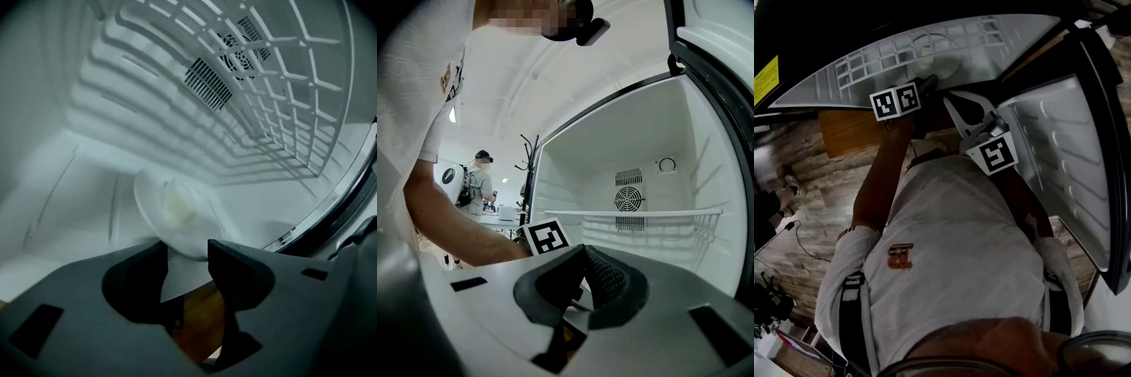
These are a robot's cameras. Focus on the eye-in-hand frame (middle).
- The fan grille near (628,200) further away than point (623,122)? (yes/no)
= yes
- Point (581,186) further away than point (520,101)? (yes/no)
= no
- Point (659,121) further away than point (553,110)? (yes/no)
= no
